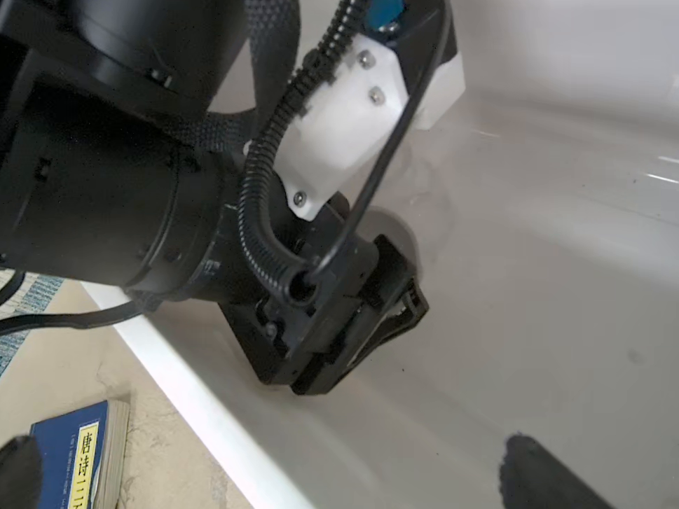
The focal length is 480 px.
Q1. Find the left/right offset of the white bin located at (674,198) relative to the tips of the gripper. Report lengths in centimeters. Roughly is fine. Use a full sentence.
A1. The off-center distance of the white bin located at (674,198) from the gripper centerline is 22 cm right.

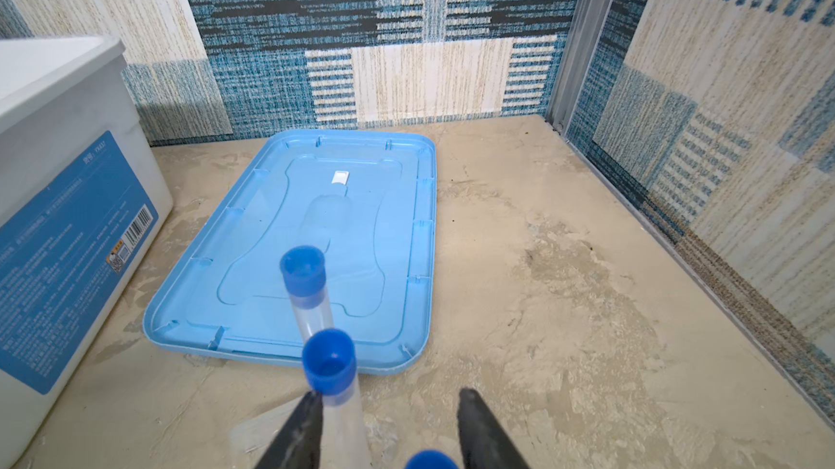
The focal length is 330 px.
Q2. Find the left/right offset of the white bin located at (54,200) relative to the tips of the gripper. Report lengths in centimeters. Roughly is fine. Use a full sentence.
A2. The off-center distance of the white bin located at (54,200) from the gripper centerline is 25 cm left.

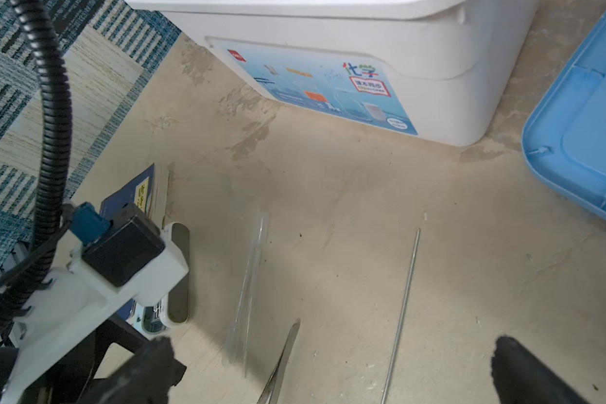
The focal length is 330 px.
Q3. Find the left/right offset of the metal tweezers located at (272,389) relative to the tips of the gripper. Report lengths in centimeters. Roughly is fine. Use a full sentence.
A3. The off-center distance of the metal tweezers located at (272,389) from the gripper centerline is 5 cm left.

